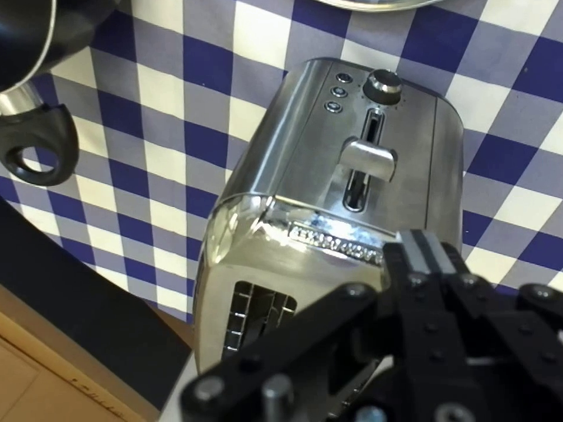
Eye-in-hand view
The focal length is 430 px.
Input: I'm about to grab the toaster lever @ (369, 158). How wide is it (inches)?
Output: 0.6 in
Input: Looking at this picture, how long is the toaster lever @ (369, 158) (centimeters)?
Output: 2.9 cm
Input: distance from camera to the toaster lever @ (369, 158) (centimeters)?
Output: 22.2 cm
